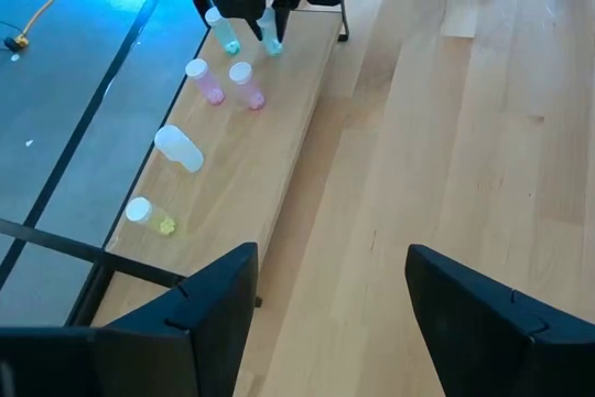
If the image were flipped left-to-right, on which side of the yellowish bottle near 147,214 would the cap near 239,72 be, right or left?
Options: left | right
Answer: left
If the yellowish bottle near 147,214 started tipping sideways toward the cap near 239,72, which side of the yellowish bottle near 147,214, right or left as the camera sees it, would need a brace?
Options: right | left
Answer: right
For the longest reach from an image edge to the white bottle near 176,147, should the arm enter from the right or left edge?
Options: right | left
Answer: right
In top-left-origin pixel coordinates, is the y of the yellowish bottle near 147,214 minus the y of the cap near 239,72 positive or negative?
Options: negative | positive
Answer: positive
